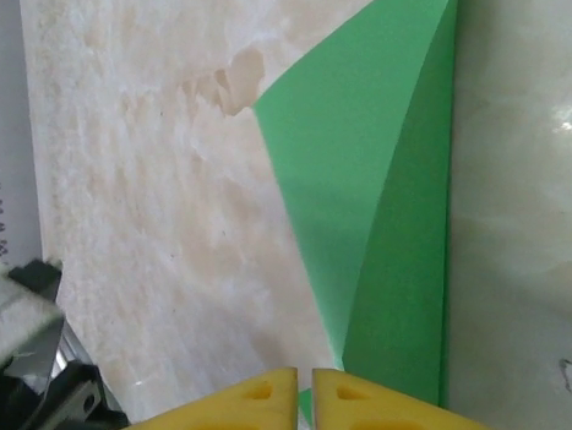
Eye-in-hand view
1. Quick one: the point at (52, 283) or the point at (249, 222), which is farther out from the camera?
The point at (249, 222).
2. Quick one: the point at (14, 175) or the point at (441, 143), which is farther out from the camera?
The point at (14, 175).
3. Checking: how far is the point at (565, 311) from my camera right now? In inches, please.
4.2 inches.
4. Checking: how far is the point at (510, 192) from my camera right now? In inches, please.
4.4 inches.
5. Depth reading at the point at (548, 259)? In inches, please.
4.2 inches.
6. Please determine how far apart the point at (565, 311) and the point at (548, 259) are. In inches, please.
0.5 inches.
